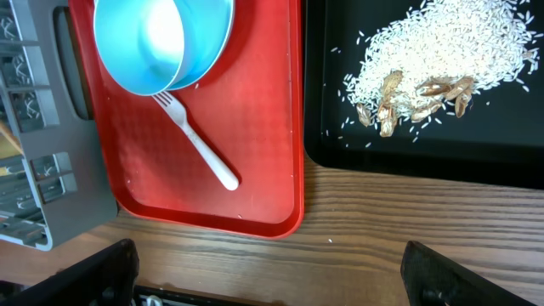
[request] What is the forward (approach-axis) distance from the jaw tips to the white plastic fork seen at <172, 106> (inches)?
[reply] 10.5 inches.
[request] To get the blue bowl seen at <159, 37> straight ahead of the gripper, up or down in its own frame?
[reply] Up.
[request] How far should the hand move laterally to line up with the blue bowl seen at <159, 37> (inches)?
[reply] Left: 5.3 inches.
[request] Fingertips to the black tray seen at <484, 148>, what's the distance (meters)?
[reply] 0.254 meters.
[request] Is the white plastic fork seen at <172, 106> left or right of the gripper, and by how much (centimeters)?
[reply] Left: 12.3 centimeters.
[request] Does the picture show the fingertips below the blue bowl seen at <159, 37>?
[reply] Yes.
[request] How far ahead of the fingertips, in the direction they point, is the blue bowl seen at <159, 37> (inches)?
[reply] 11.2 inches.
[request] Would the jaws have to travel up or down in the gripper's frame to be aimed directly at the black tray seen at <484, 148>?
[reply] Down.
